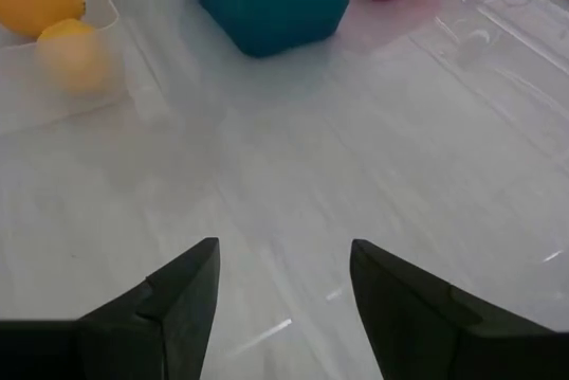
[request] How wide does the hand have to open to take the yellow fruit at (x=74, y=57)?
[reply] I'd say 0.044 m.
